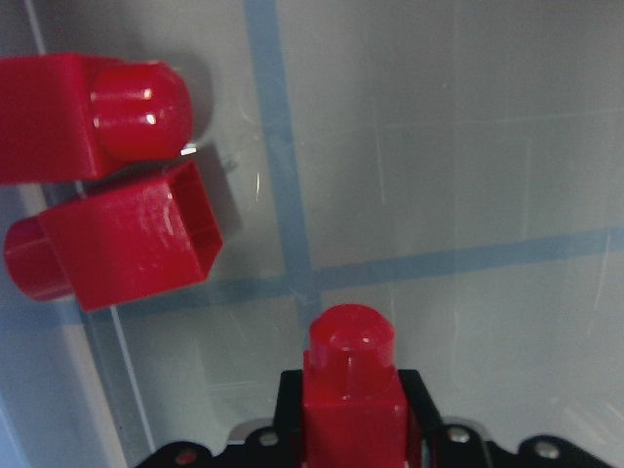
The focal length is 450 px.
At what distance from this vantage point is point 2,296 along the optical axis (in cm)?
15.0

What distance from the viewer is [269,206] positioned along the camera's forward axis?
16.2 centimetres

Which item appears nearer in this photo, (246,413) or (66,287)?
(66,287)

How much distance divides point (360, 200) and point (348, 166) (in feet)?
0.044

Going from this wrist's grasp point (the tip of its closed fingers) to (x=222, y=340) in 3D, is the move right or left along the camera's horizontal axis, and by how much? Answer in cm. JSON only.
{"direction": "left", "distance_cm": 4.9}

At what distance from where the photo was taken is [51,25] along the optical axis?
0.139 metres

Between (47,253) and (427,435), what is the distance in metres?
0.114

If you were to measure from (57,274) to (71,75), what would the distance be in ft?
0.180

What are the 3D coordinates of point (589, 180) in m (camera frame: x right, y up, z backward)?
(0.102, 0.020, -0.167)

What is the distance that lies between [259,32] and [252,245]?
7.2 centimetres

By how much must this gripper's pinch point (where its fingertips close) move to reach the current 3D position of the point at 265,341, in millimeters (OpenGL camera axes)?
(-32, 15, -19)

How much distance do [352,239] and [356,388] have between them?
5.7cm

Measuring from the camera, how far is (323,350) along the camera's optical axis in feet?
0.443

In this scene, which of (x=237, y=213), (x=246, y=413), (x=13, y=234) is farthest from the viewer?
(x=246, y=413)

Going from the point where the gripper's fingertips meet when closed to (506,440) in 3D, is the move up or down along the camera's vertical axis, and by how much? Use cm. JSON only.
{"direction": "down", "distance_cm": 3.5}

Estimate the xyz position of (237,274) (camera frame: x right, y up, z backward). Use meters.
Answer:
(-0.029, -0.014, -0.170)

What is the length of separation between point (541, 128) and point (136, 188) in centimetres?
13.6

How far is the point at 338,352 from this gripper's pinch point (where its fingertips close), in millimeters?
38

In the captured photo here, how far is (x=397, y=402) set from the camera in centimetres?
13.1

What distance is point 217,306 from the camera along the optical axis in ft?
0.568

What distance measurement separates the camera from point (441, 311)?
18.1 cm

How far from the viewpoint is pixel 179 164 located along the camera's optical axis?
0.140 metres

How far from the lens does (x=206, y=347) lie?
0.179 meters

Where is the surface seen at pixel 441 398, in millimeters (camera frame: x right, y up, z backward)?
(54, -70, -194)

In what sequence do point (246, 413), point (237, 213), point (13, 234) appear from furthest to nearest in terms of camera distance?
point (246, 413), point (237, 213), point (13, 234)

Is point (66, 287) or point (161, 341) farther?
point (161, 341)
